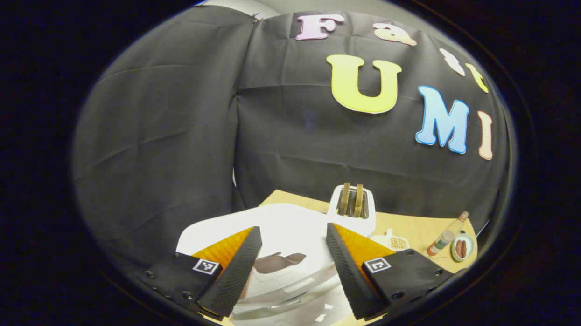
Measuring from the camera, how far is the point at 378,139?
21.96 inches

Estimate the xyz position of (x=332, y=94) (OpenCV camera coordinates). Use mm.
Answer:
(185, -345, 577)

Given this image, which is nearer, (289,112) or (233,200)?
(289,112)

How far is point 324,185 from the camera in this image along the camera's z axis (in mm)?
718

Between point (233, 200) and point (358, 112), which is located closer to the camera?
point (358, 112)

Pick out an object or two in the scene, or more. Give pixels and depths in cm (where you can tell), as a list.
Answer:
- toaster (351, 207): 37.0 cm
- white rice cooker (282, 245)

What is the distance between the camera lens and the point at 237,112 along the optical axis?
786mm

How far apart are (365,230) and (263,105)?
0.745 m

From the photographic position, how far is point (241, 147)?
0.844 meters

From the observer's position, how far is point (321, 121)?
633mm

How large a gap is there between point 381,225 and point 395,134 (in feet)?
1.455

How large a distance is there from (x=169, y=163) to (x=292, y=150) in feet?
2.019

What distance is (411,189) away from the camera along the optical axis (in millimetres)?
539

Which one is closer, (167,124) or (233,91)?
(167,124)

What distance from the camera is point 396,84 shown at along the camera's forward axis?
1.446 feet

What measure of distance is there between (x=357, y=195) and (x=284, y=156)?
1.496 ft

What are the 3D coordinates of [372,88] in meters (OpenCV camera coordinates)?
(0.360, -0.376, 0.503)

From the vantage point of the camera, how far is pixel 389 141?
0.539m
